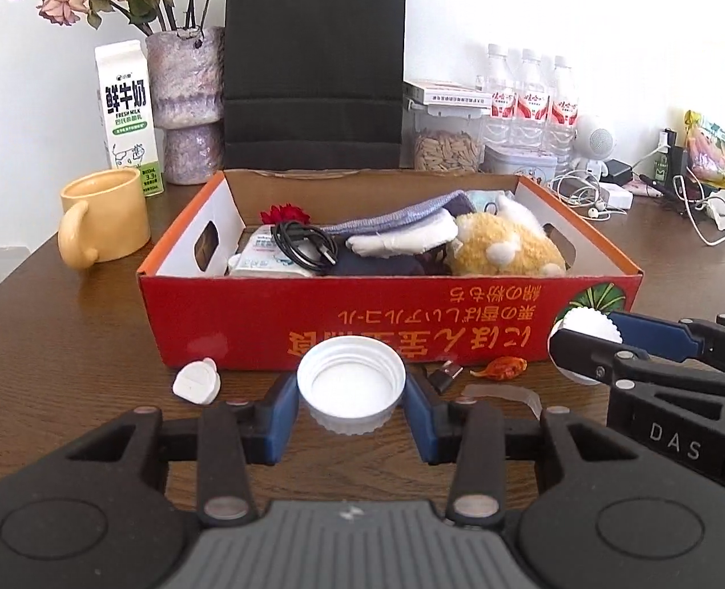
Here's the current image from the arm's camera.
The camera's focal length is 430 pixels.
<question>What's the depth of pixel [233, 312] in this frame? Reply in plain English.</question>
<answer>Close to 23.7 centimetres.</answer>
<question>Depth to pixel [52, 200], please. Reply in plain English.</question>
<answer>It's roughly 70.3 centimetres from the lens.</answer>
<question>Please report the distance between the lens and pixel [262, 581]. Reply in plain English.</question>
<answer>The camera is 4.4 centimetres from pixel [262, 581].</answer>
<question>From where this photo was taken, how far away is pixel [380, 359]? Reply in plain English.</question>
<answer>Looks like 15.7 centimetres.</answer>
